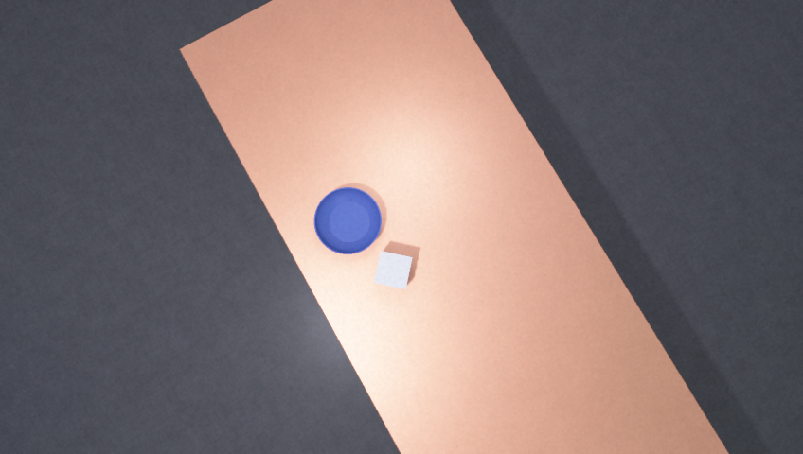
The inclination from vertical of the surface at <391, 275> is 90°.
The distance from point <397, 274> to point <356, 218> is 14.8cm.
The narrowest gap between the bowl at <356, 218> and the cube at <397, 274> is 2.3cm.
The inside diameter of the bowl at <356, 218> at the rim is 12.7cm.
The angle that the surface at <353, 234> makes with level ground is 0°.
